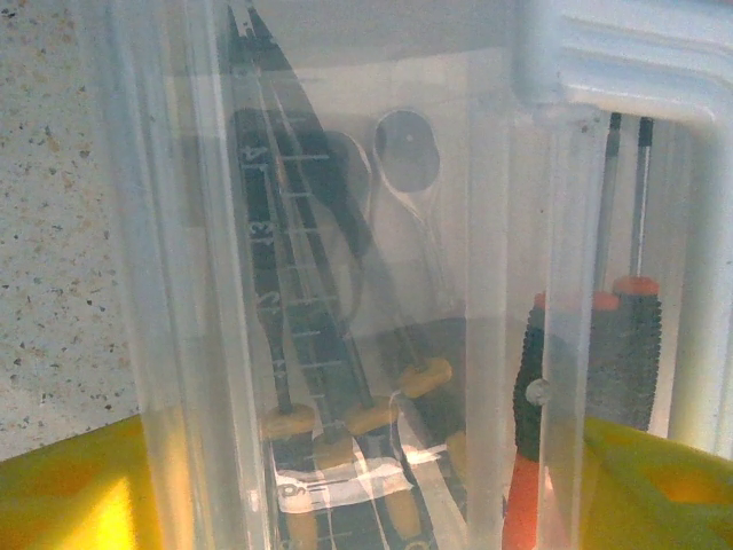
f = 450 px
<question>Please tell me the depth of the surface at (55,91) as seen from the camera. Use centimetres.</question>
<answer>15.9 centimeters</answer>
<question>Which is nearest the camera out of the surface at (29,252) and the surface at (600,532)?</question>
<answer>the surface at (600,532)</answer>
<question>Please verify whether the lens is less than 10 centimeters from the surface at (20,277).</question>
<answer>no</answer>
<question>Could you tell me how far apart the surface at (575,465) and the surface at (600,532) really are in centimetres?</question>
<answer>1.1 centimeters</answer>
